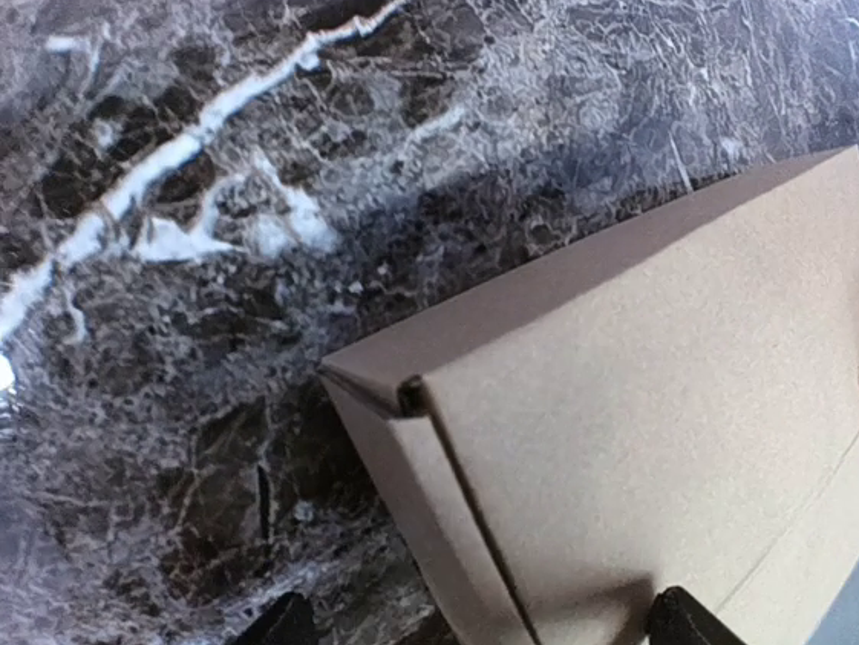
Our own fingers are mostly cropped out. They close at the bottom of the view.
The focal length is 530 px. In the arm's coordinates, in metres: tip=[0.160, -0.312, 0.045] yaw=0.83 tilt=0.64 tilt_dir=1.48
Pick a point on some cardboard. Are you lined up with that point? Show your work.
Cardboard: at (628, 419)
Going straight down, the gripper lands at: (489, 622)
Error right in the image: about 0.018 m
Error up in the image: about 0.041 m
Image right, in the arm's axes = (cos(yaw), sin(yaw)) = (cos(0.83), sin(0.83)) = (0.675, 0.738)
Image up, in the arm's axes = (-sin(yaw), cos(yaw)) = (-0.738, 0.675)
Move = error right * image right + error up * image up = 0.018 * (0.675, 0.738) + 0.041 * (-0.738, 0.675) = (-0.018, 0.041) m
New position = tip + move = (0.160, -0.312) + (-0.018, 0.041) = (0.142, -0.271) m
Distance to move = sqrt((-0.018)^2 + 0.041^2) = 0.045 m
Lined up (within 0.02 m)? 0.045 >= 0.02, so no
